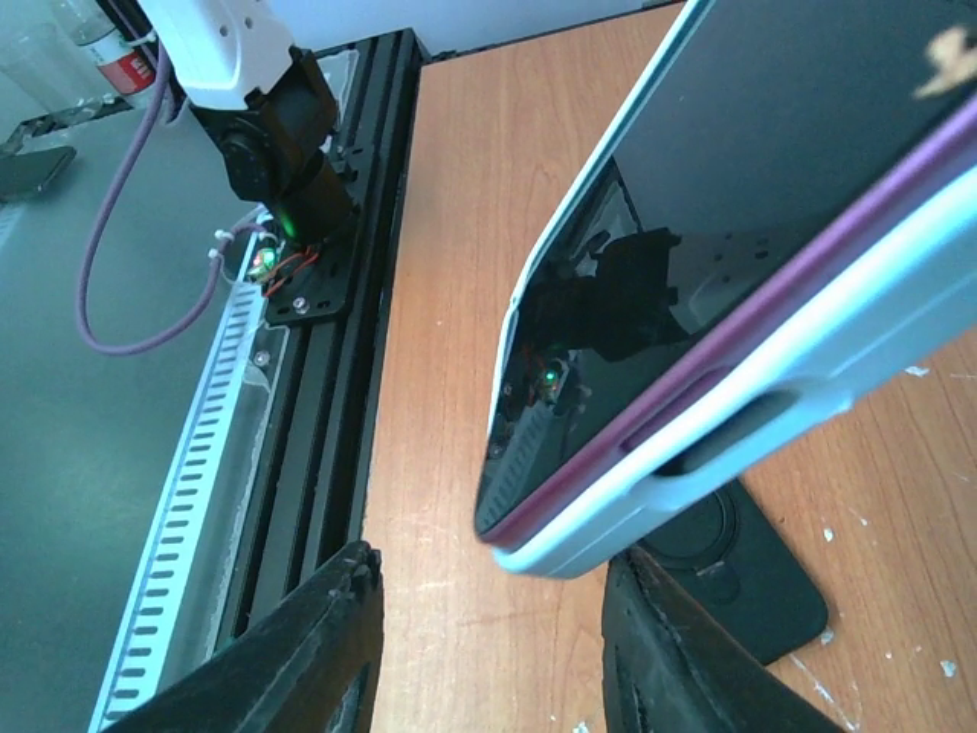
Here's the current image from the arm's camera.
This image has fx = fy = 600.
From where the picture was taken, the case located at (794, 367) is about 52 millimetres away.
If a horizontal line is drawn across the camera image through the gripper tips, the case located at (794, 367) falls above it.
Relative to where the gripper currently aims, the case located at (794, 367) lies 26 millimetres to the right and 49 millimetres up.
